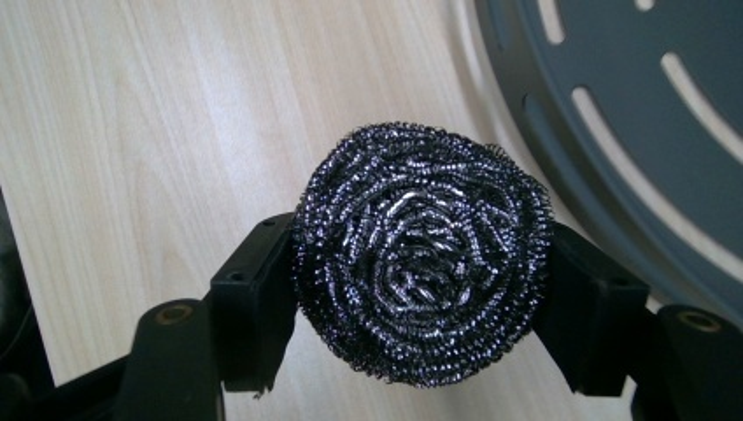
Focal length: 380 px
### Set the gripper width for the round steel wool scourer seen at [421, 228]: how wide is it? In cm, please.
4.6 centimetres

